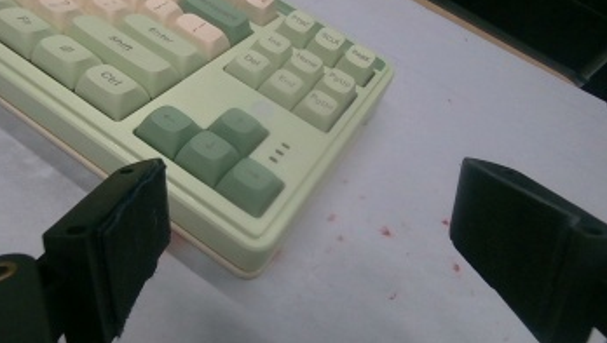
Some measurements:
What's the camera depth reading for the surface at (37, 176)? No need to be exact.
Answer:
Looks like 136 mm.
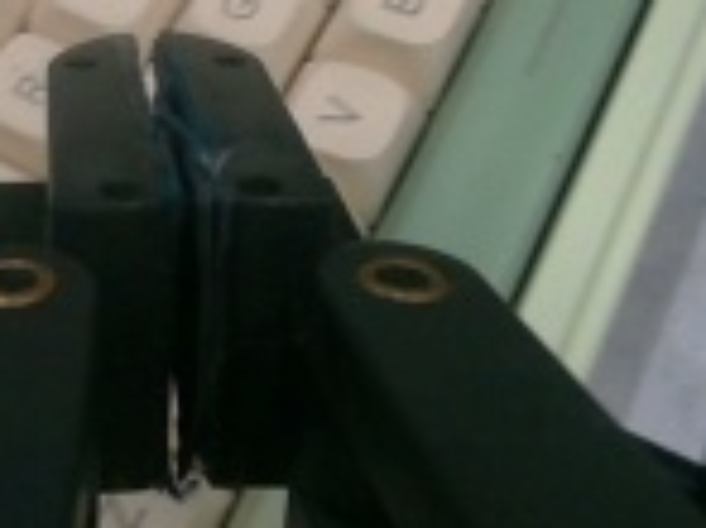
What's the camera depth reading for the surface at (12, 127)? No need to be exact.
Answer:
Looks like 129 mm.
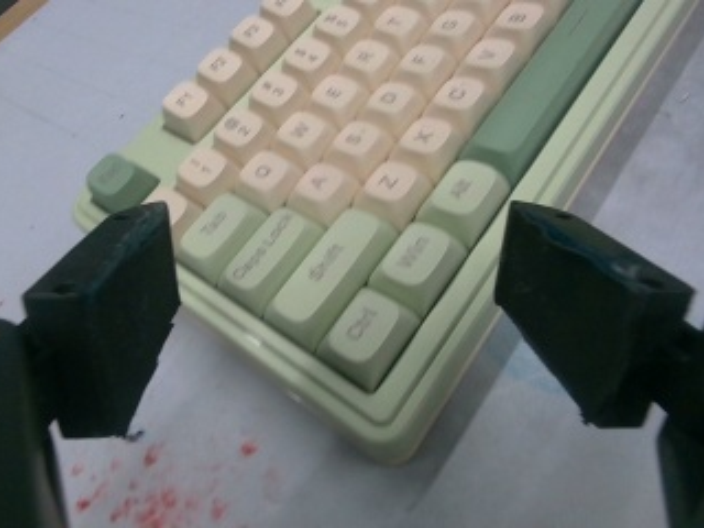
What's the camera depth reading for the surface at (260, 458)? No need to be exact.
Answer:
Looks like 135 mm.
